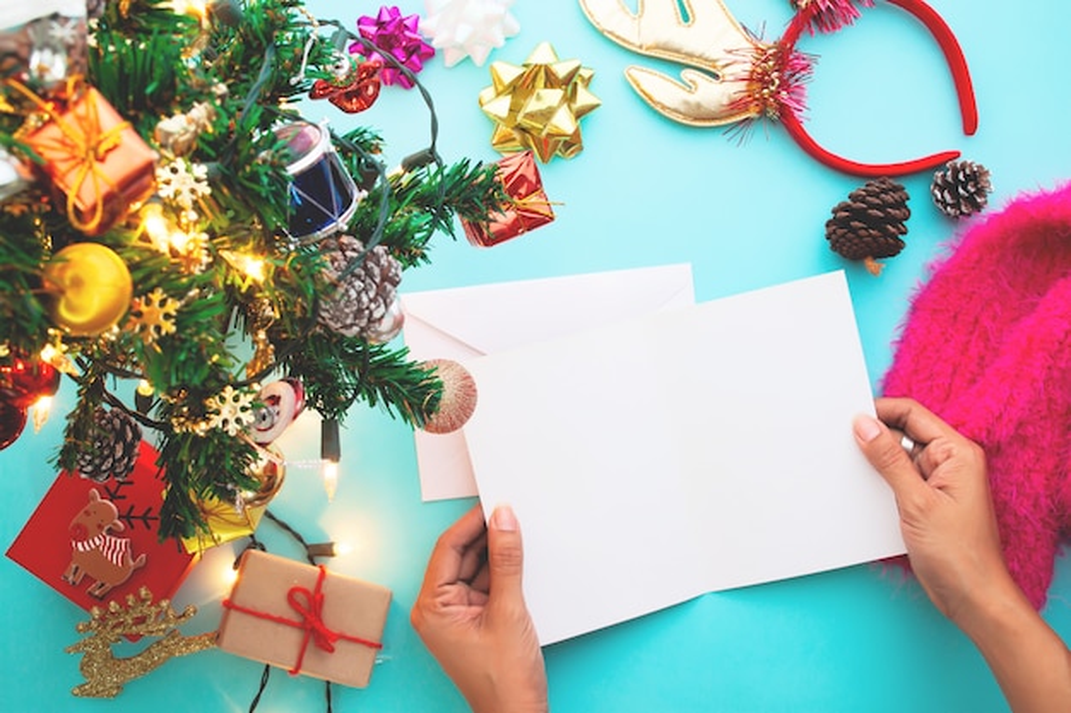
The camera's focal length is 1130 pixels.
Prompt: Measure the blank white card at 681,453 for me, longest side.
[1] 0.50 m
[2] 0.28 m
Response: 2

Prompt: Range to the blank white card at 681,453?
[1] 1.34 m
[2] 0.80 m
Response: 2

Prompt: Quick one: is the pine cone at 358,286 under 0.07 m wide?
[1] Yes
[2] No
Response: 1

